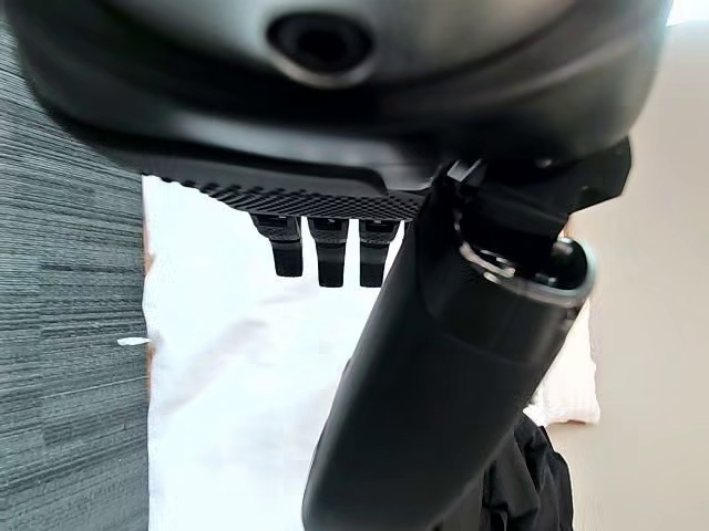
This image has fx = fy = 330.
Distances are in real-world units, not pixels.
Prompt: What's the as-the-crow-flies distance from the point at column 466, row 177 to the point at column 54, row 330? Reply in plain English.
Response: Around 0.718m, point to point.

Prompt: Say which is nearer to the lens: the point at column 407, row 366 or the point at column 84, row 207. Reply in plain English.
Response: The point at column 407, row 366.

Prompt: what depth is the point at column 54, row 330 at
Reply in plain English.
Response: It's roughly 0.539m from the lens.

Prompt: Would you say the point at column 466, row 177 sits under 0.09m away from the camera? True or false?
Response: True

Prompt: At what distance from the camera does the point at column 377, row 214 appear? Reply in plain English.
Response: The depth is 0.083m.

